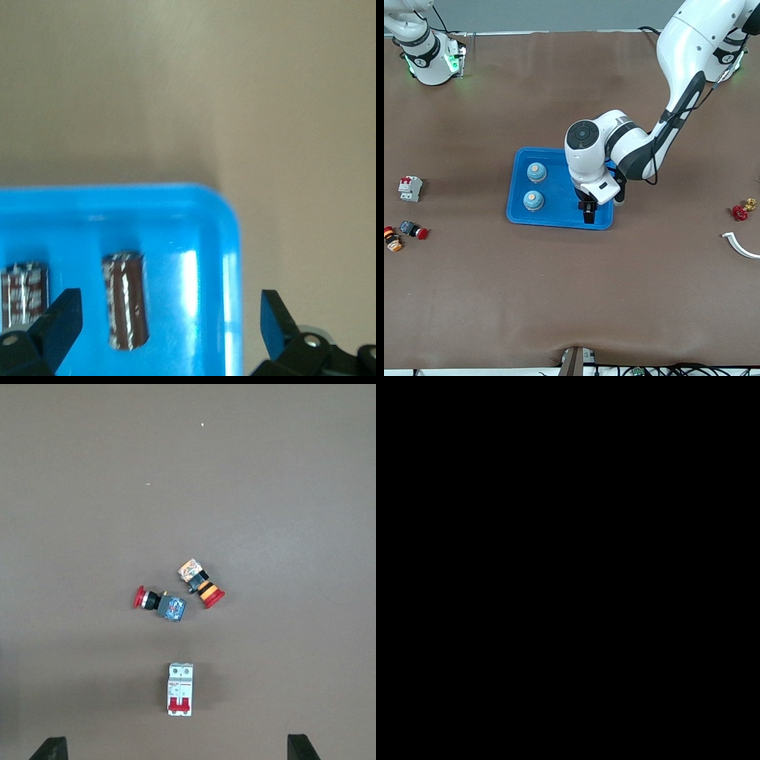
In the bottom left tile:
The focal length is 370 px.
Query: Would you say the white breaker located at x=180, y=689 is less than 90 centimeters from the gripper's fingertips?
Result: Yes.
